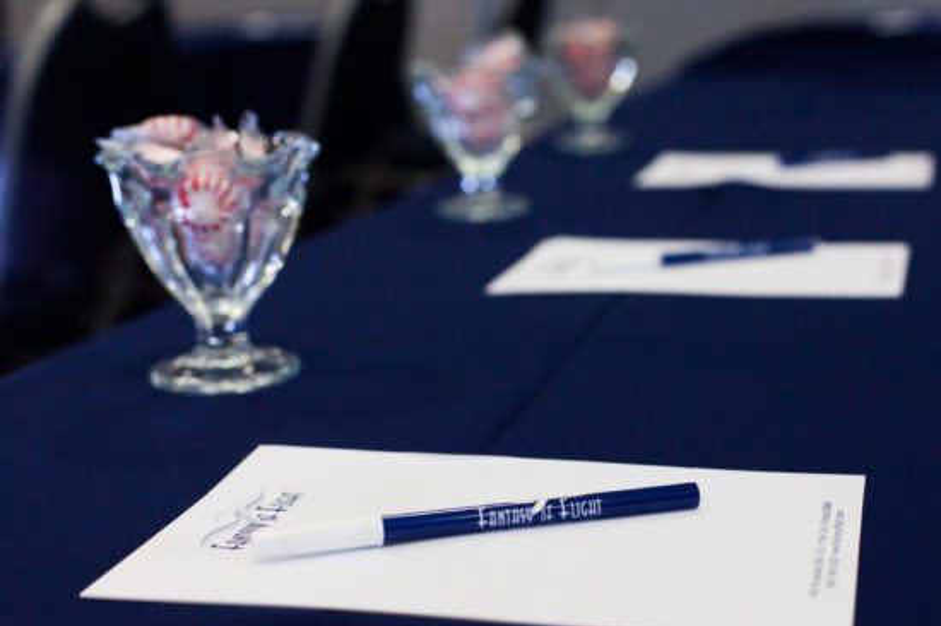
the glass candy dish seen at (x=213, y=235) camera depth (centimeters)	89.2
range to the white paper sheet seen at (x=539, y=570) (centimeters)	70.2
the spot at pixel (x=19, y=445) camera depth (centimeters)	83.0
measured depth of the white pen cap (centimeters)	71.4
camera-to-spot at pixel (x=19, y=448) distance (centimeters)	82.6
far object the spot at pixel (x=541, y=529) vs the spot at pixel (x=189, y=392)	spot at pixel (x=189, y=392)
